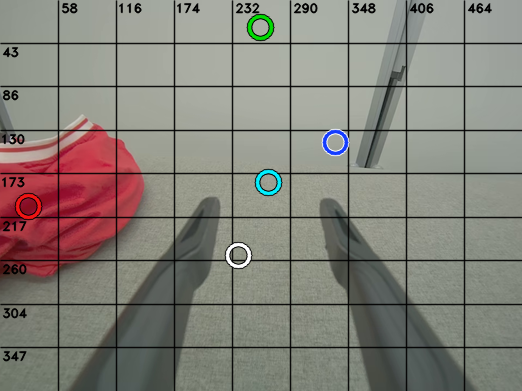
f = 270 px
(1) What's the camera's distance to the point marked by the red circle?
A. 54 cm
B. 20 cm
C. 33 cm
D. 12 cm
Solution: B
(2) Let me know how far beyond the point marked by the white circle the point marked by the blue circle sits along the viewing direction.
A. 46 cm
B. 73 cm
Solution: A
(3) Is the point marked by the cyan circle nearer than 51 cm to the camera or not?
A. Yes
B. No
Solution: A
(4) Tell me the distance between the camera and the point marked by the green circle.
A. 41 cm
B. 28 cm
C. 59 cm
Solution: C
